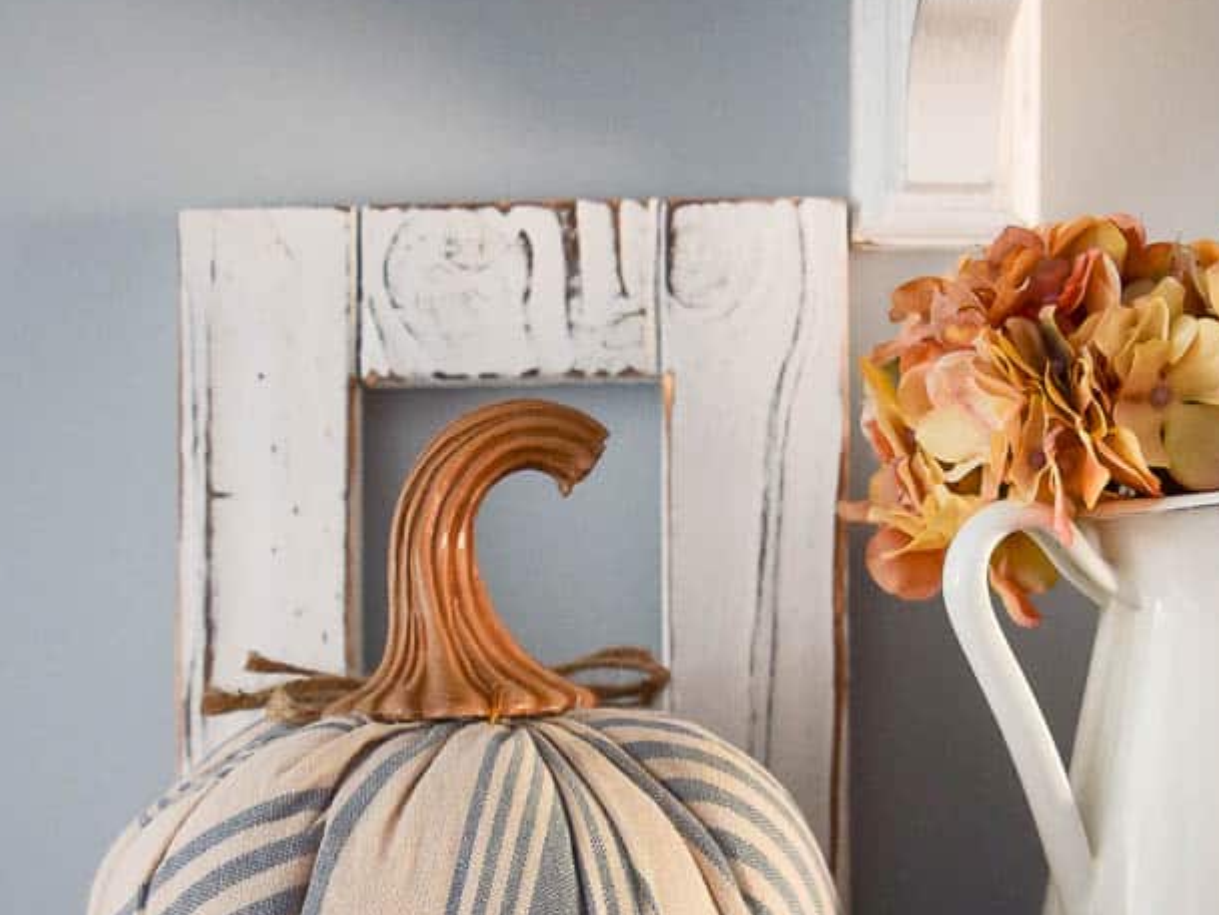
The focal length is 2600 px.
Prompt: Checking: how far is the surface at (907, 219) from my camera right now?
A) 1.041 m
B) 0.584 m
C) 0.328 m
D) 0.184 m
Response: A

Prompt: How far off is the white wooden picture frame located at (533, 333) from whoever took this picture?
A) 0.560 m
B) 1.047 m
Response: B

Prompt: Who's closer to the camera, the pitcher handle located at (1017, 689) or the surface at (161, 255)?
A) the surface at (161, 255)
B) the pitcher handle located at (1017, 689)
Response: B

Prompt: Identify the one closer to the camera: the surface at (133, 149) or the white ceramic pitcher located at (1201, 831).
A) the surface at (133, 149)
B) the white ceramic pitcher located at (1201, 831)
Response: B

Prompt: Report the depth value at the surface at (481, 867).
A) 1.505 m
B) 0.442 m
C) 0.240 m
D) 0.816 m
Response: D

Prompt: Measure the straight-line distance from the white wooden picture frame located at (533, 333) to the pitcher handle located at (1017, 689).
A) 0.286 m
B) 0.713 m
C) 0.451 m
Response: A

